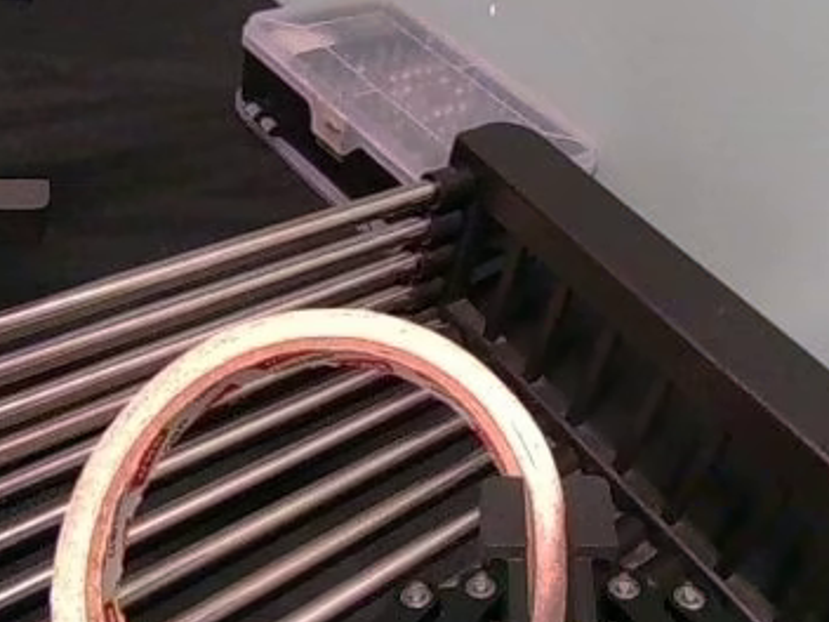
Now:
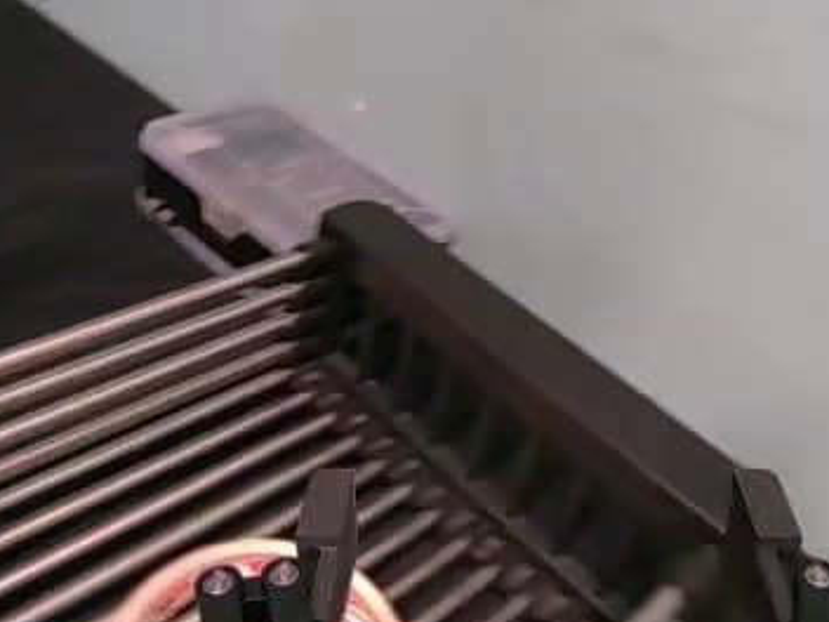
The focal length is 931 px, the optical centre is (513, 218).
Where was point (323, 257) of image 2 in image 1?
[456, 190]
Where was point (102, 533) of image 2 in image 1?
[186, 507]
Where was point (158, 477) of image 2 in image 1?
[253, 438]
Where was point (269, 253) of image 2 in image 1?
[389, 178]
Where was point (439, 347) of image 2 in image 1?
[598, 311]
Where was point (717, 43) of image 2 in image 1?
out of view
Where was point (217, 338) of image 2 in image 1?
[327, 278]
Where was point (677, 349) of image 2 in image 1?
out of view
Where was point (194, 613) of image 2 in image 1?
[292, 619]
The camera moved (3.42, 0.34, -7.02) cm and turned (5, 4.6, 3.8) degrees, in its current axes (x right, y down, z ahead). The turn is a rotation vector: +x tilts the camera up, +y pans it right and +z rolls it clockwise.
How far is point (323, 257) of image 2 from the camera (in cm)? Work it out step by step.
Same point in image 1: (456, 190)
Lens distortion: small
Without the rotation = (456, 190) rotated by (-5, -4.6, -3.8) degrees = (381, 278)
Shift in x = 381 - 323 = 58 px
Pixels from centre = 381 - 513 = -132 px
Depth = (focal length * move right - pixels from centre * move ahead) / shift = (931 * 3.42 - (-132) * (-7.02)) / 58 = (3184.02 - 926.64) / 58 = 2257.38 / 58 = 38.9 cm
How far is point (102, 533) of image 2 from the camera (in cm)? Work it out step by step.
Same point in image 1: (186, 507)
Lens distortion: small
Without the rotation = (186, 507) rotated by (-5, -4.6, -3.8) degrees = (111, 635)
Shift in y = 635 - 533 = 102 px
Pixels from centre = 635 - 218 = 417 px
Depth = (focal length * move down - pixels from centre * move ahead) / shift = (931 * 0.34 - 417 * (-7.02)) / 102 = (316.54 - (-2927.34)) / 102 = 3243.88 / 102 = 31.8 cm
